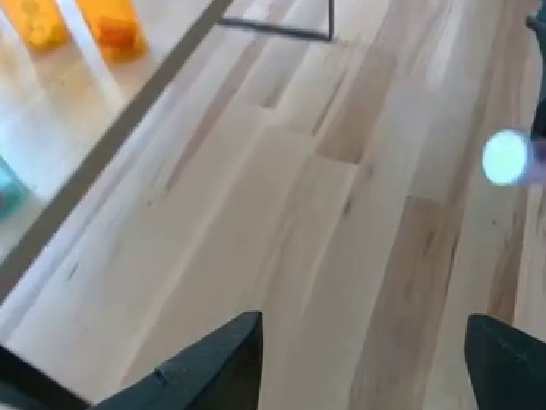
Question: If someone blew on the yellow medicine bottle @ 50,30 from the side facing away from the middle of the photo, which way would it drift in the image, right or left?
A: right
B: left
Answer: A

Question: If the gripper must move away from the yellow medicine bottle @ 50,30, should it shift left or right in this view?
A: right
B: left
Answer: A

